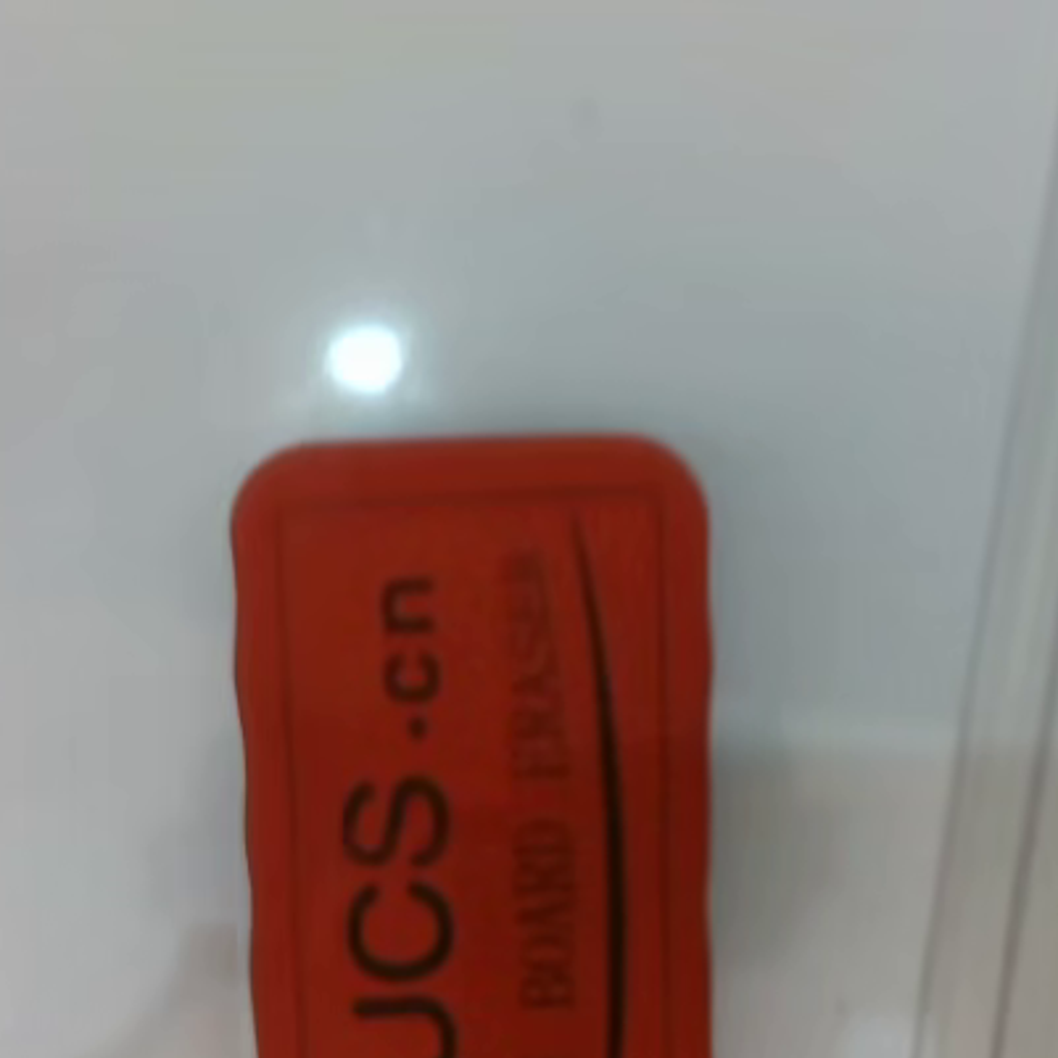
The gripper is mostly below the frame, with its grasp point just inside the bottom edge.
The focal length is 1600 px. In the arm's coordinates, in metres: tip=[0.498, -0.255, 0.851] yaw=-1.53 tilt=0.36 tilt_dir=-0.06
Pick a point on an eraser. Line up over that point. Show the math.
Eraser: pixel (473, 631)
Spot straight below the gripper: (489, 848)
Gap right in the image: about -0.003 m
Gap up in the image: about 0.028 m
Image right, in the arm's axes = (cos(yaw), sin(yaw)) = (cos(-1.53), sin(-1.53)) = (0.041, -0.999)
Image up, in the arm's axes = (-sin(yaw), cos(yaw)) = (0.999, 0.041)
Move = gap right * image right + gap up * image up = -0.003 * (0.041, -0.999) + 0.028 * (0.999, 0.041) = (0.028, 0.004) m
New position = tip + move = (0.498, -0.255) + (0.028, 0.004) = (0.526, -0.251) m
Distance to move = sqrt(0.028^2 + 0.004^2) = 0.028 m
Lined up already (within 0.02 m)? 0.028 >= 0.02, so no
